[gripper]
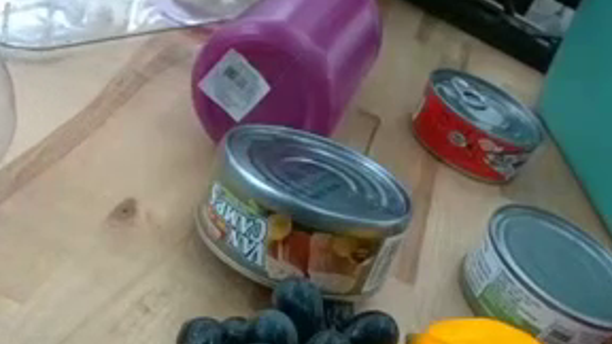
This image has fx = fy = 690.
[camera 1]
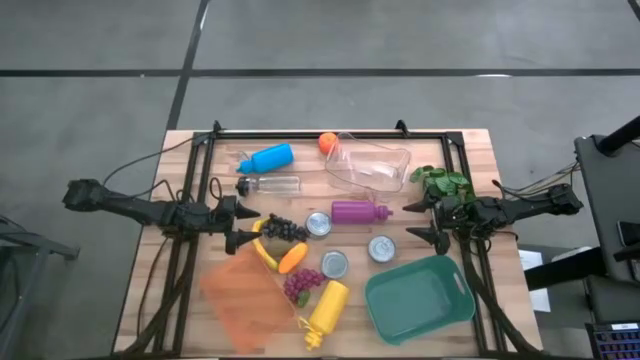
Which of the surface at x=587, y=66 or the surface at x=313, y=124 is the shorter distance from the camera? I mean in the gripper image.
surface at x=313, y=124
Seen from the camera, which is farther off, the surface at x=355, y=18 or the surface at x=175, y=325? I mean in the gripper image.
surface at x=355, y=18
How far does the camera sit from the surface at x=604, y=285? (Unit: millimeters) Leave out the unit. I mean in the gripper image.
323
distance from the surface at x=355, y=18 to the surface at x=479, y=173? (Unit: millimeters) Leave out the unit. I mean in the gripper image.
128
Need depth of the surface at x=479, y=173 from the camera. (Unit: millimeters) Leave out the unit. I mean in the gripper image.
433
